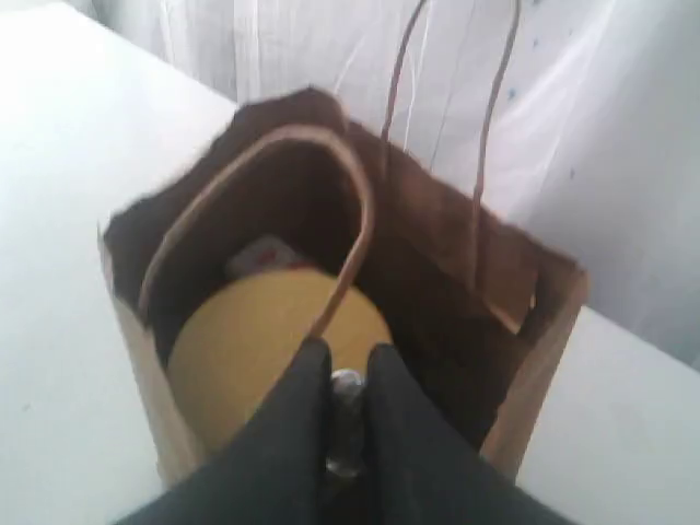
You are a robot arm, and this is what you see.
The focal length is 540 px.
Question: Estimate the real-world distance between pixel column 166, row 105 and pixel column 598, row 443. Measure in cm. Roughly is fine. Number only.
Answer: 78

Question: nearer the camera? pixel column 166, row 105 or pixel column 579, row 178
Answer: pixel column 579, row 178

Question: Length of the straight line joining pixel column 579, row 178 and pixel column 494, row 303 in cm? Roughly is fine. Number only.
Answer: 43

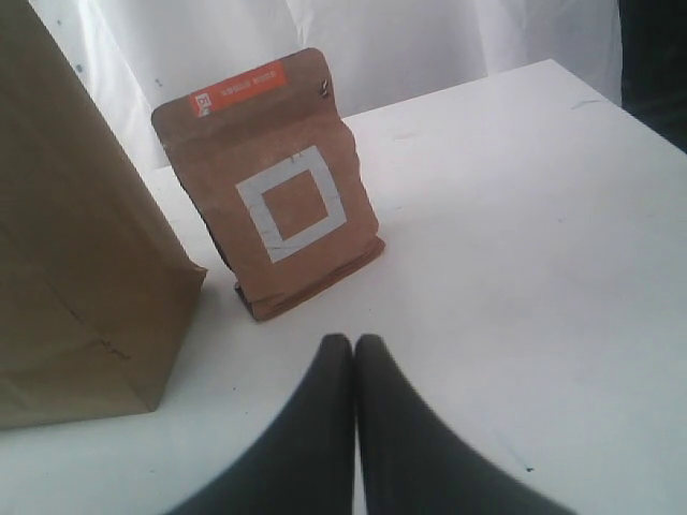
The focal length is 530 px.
Question: Estimate the real-world distance between pixel column 505, row 454 and pixel column 574, row 152. Measure in cm. Roughly is fine. Number only.
Answer: 34

Question: nearer the camera? pixel column 167, row 473 or pixel column 307, row 339
Answer: pixel column 167, row 473

Question: Length of the straight line joining pixel column 307, row 339 and pixel column 116, row 415 in cm? Roughly is fine. Number only.
Answer: 14

